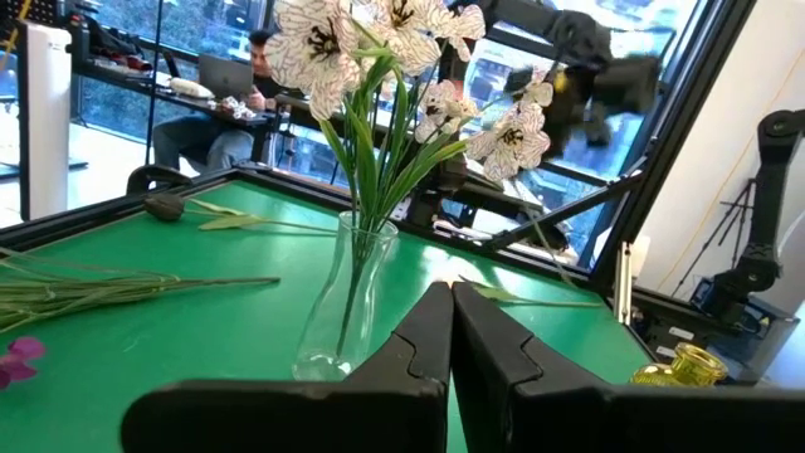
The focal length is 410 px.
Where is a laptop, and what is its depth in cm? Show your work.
Location: (224, 74)
Opposite edges: (199, 73), (252, 85)
Size in pixels = √((252 − 199)² + (85 − 73)²) = 54 px
Physical size ≈ 28.9 cm
Depth = focal length × physical size ÷ size in pixels = 410 × 28.9 ÷ 54 = 219.4 cm
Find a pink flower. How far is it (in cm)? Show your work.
Location: (27, 350)
Opposite edges: (22, 337), (22, 379)
Size in pixels = 379 − 337 = 42 px
Physical size ≈ 2.7 cm
Depth = focal length × physical size ÷ size in pixels = 410 × 2.7 ÷ 42 = 26.4 cm
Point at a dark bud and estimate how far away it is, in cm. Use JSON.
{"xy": [164, 203], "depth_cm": 54.3}
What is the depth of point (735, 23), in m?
0.609
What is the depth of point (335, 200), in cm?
78.8
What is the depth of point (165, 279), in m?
0.404
